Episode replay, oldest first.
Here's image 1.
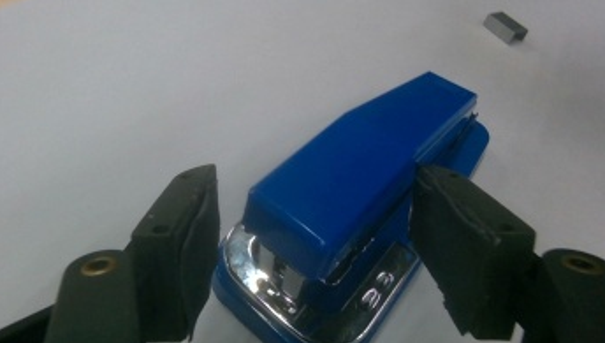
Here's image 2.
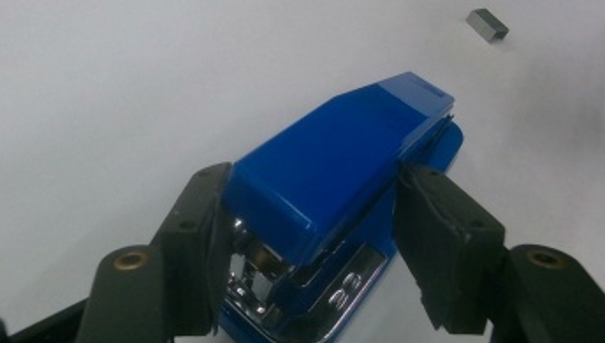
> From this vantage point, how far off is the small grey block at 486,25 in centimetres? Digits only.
24.8
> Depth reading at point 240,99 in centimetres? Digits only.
18.3
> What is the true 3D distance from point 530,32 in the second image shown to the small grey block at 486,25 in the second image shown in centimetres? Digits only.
4.1
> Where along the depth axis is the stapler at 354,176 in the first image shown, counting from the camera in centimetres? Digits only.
9.5
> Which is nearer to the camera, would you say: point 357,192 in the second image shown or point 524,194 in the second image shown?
point 357,192 in the second image shown
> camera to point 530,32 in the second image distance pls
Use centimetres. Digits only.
26.5
